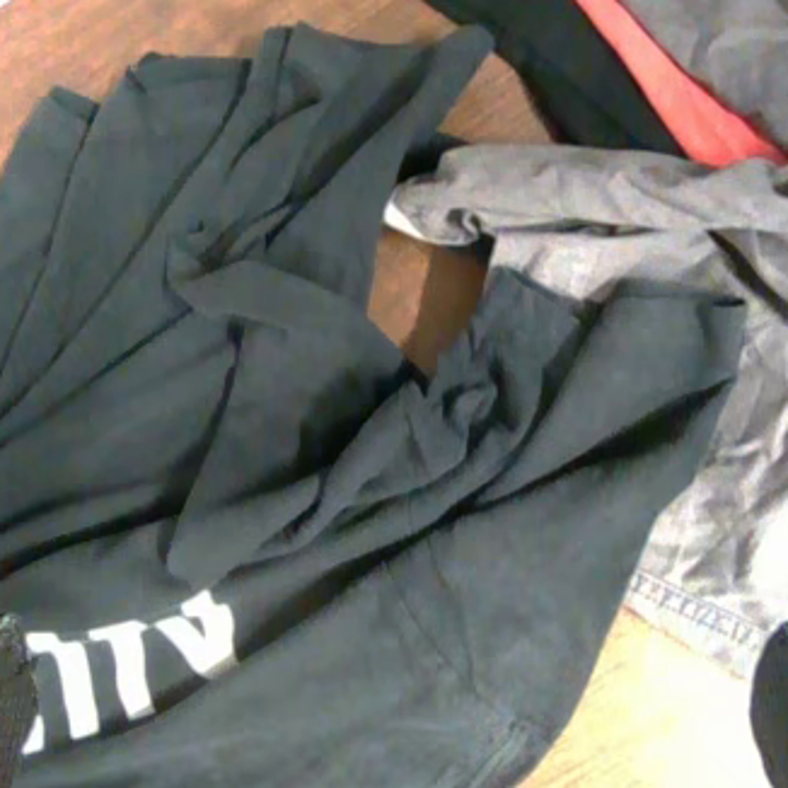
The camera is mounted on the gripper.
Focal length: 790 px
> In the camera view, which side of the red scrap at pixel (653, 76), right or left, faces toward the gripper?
left
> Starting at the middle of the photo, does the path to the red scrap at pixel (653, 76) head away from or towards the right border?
towards
